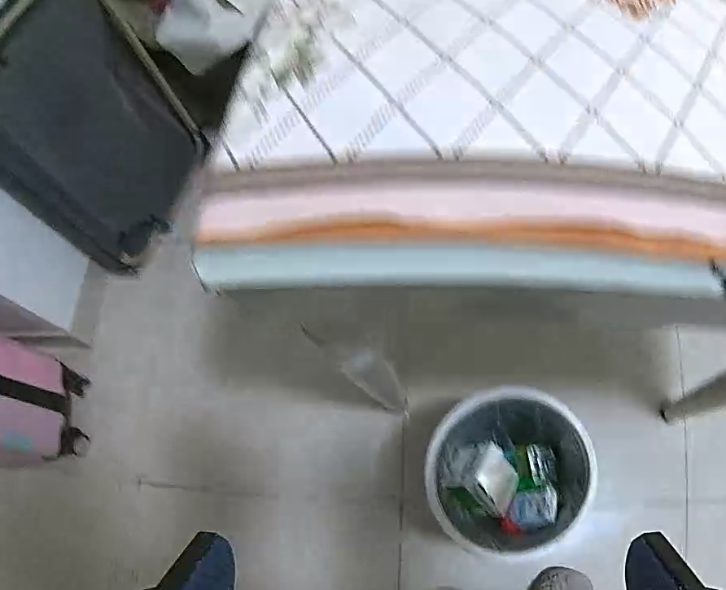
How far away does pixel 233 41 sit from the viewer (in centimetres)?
85.3

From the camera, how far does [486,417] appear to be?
73.0cm

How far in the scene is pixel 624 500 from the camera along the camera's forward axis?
0.810 metres

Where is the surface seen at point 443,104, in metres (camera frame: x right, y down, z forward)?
(0.050, -0.130, 0.320)

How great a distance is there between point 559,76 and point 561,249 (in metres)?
0.149

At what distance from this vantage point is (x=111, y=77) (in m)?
0.918

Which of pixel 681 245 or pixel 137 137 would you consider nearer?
pixel 681 245

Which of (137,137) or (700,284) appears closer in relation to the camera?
(700,284)

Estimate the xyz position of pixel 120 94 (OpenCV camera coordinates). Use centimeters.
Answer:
(-53.7, -46.1, 95.7)

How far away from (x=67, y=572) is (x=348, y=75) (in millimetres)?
1195

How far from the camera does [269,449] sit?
3.143 ft

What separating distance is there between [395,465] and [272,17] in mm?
782

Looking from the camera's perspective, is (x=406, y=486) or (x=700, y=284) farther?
(x=406, y=486)

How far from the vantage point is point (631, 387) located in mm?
897

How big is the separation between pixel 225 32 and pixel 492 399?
0.831m

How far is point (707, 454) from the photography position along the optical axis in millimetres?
813

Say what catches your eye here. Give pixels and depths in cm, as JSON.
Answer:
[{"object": "dark suitcase", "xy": [72, 109], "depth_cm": 85.2}, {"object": "bench", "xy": [584, 85], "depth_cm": 31.4}, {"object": "trash bin", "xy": [509, 471], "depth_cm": 70.6}]

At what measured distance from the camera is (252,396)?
1.009 metres
